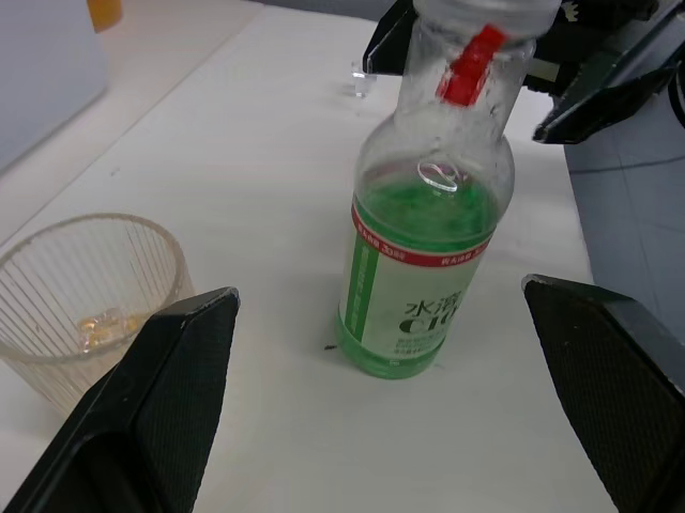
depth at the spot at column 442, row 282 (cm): 17.1
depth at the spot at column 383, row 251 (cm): 16.5
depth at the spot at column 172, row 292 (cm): 16.0
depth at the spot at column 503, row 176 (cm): 15.9
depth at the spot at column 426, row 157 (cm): 14.8
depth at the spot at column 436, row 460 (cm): 20.3
